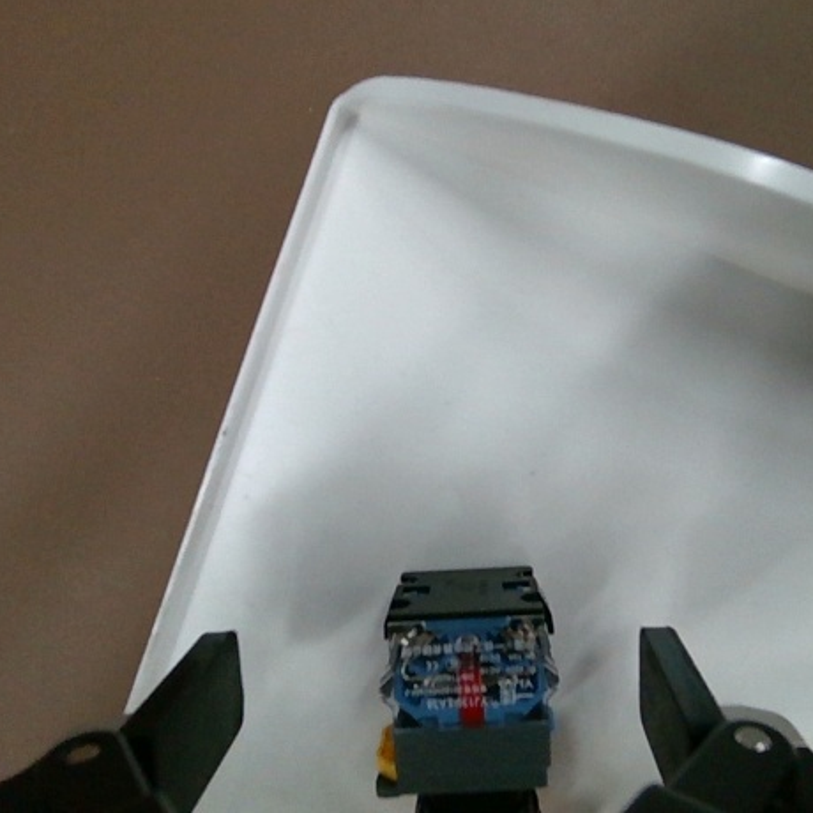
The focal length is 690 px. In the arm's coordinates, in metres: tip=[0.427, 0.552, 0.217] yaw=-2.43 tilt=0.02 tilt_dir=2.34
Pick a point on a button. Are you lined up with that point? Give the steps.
Button: pixel (465, 679)
Spot straight below the gripper: (439, 640)
Gap right in the image ≈ 0.007 m
Gap up in the image ≈ -0.002 m
Image right, in the arm's axes = (cos(yaw), sin(yaw)) = (cos(-2.43), sin(-2.43)) = (-0.757, -0.653)
Image up, in the arm's axes = (-sin(yaw), cos(yaw)) = (0.653, -0.757)
Move = gap right × image right + gap up × image up = 0.007 × (-0.757, -0.653) + (-0.002) × (0.653, -0.757) = (-0.007, -0.003) m
New position = tip + move = (0.427, 0.552) + (-0.007, -0.003) = (0.420, 0.549) m
Length of the move = √((-0.007)² + (-0.003)²) = 0.008 m
Lined up (within 0.02 m)? 0.008 < 0.02, so yes
